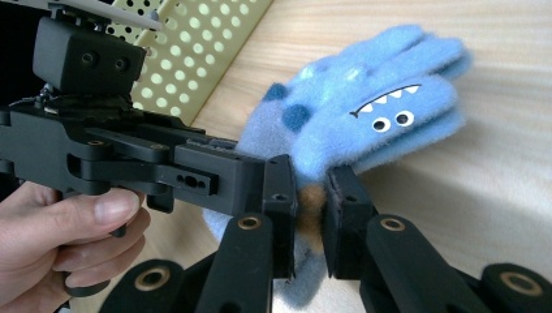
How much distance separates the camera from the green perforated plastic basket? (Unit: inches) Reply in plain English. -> From the lens, the green perforated plastic basket is about 10.1 in away.
